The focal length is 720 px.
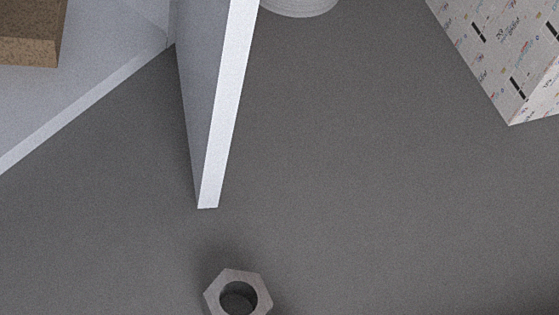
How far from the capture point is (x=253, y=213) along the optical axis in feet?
1.66

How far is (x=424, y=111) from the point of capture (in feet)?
1.94

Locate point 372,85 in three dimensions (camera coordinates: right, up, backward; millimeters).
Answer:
(77, 60, -597)

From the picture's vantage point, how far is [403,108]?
1.930ft

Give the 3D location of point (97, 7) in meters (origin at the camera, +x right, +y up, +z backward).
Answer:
(-0.143, 0.118, -0.568)

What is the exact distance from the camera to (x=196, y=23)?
45.4 cm

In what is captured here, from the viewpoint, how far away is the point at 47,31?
508mm

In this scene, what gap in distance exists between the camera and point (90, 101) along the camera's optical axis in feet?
1.74

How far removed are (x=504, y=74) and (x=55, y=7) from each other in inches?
13.96

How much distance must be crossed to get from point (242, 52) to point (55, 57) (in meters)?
0.20

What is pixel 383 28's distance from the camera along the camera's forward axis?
638mm

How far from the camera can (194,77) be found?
0.48 m

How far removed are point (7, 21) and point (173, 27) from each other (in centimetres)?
12.5

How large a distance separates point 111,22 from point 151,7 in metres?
0.03
